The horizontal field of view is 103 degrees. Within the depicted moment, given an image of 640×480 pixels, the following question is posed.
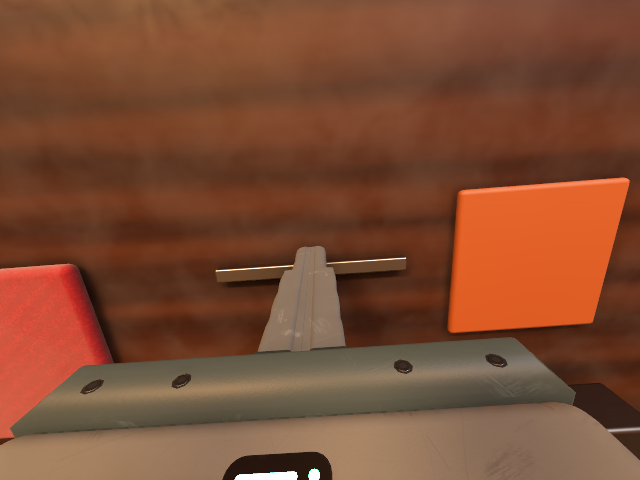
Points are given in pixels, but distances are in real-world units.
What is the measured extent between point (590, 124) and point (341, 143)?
0.185 meters

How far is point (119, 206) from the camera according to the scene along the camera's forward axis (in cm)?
20.5

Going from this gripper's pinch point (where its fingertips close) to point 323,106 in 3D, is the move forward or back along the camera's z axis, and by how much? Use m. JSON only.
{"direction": "back", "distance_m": 0.022}

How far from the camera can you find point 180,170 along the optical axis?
0.648ft

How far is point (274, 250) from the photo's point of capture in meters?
0.217

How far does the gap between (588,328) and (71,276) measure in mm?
460

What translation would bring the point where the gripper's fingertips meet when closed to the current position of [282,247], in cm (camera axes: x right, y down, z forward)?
(-2.5, -1.0, 0.9)

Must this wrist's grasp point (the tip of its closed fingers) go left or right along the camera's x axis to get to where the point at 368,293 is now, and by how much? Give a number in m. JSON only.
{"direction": "right", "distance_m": 0.050}

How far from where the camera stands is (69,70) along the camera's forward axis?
0.178 m

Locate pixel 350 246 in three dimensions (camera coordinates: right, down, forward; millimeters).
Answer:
(26, 5, 216)

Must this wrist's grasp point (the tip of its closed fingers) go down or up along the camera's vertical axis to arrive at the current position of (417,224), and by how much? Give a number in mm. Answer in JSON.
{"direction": "up", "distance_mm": 29}

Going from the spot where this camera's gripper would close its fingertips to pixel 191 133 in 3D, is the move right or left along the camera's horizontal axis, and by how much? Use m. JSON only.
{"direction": "left", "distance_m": 0.089}

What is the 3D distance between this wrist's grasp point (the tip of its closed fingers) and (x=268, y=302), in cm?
6.1

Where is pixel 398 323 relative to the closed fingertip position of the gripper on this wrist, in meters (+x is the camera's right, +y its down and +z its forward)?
(0.079, 0.061, 0.030)

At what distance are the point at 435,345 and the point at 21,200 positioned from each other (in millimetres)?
306

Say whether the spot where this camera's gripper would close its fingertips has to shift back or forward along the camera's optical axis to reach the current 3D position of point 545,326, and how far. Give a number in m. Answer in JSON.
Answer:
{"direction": "forward", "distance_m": 0.023}

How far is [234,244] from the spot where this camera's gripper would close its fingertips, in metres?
0.067

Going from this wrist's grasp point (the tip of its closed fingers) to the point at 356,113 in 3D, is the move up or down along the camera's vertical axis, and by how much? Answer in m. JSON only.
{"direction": "up", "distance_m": 0.109}

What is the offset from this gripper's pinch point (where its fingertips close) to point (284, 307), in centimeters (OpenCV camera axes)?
(-1.0, 1.5, -8.9)

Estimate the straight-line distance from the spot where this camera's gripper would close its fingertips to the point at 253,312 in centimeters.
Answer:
7.8
